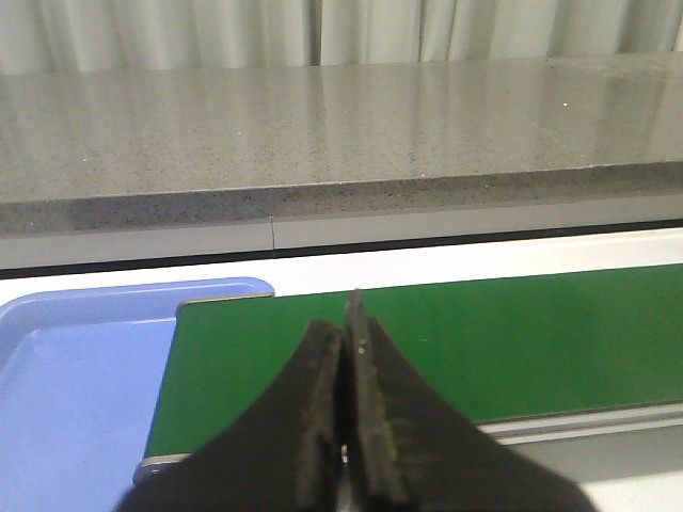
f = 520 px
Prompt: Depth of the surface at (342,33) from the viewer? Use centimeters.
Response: 112.9 cm.

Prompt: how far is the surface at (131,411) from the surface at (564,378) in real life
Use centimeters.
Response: 32.8 cm.

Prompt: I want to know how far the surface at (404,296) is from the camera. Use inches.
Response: 17.3 in.

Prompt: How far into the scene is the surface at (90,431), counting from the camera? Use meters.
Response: 0.405 m.

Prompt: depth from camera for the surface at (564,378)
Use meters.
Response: 0.355 m.

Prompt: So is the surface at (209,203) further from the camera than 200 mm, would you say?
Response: Yep.

